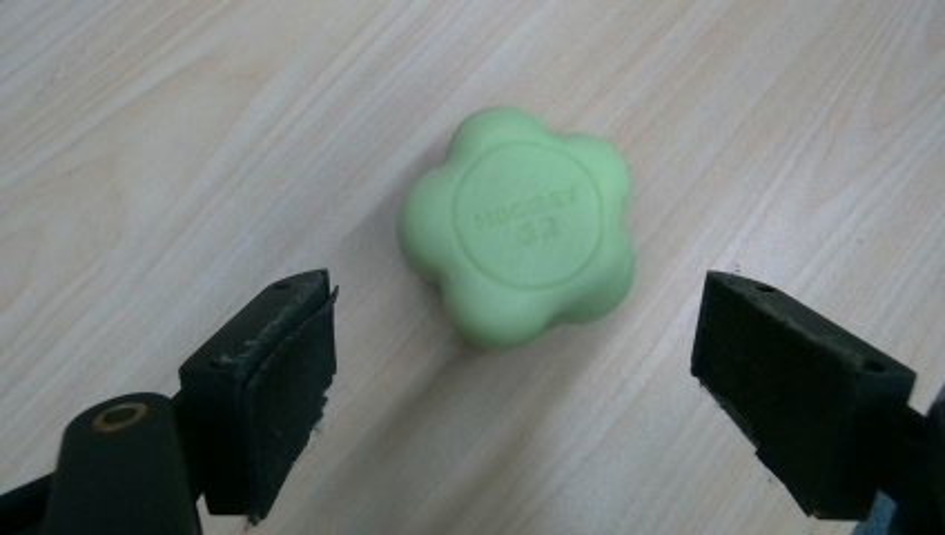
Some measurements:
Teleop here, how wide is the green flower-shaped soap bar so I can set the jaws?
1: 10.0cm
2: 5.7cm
2
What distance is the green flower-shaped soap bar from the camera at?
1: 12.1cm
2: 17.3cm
1
